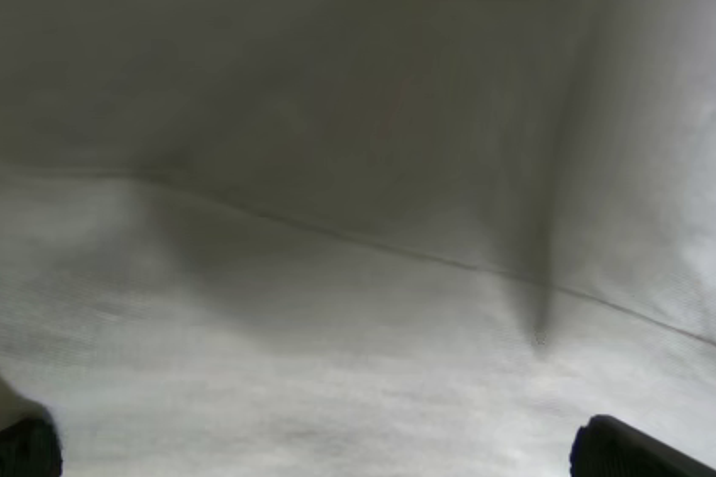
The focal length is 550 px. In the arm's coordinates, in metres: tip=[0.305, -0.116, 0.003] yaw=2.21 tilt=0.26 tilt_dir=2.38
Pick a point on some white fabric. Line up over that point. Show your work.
White fabric: pixel (331, 211)
Where the gripper would land: (296, 400)
Gap right in the image ≈ 0.007 m
Gap up in the image ≈ 0.037 m
Image right, in the arm's axes = (cos(yaw), sin(yaw)) = (cos(2.21), sin(2.21)) = (-0.597, 0.803)
Image up, in the arm's axes = (-sin(yaw), cos(yaw)) = (-0.803, -0.597)
Move = gap right * image right + gap up * image up = 0.007 * (-0.597, 0.803) + 0.037 * (-0.803, -0.597) = (-0.034, -0.016) m
New position = tip + move = (0.305, -0.116) + (-0.034, -0.016) = (0.271, -0.132) m
Length of the move = sqrt((-0.034)^2 + (-0.016)^2) = 0.038 m
Already lined up (within 0.02 m)? 0.038 >= 0.02, so no
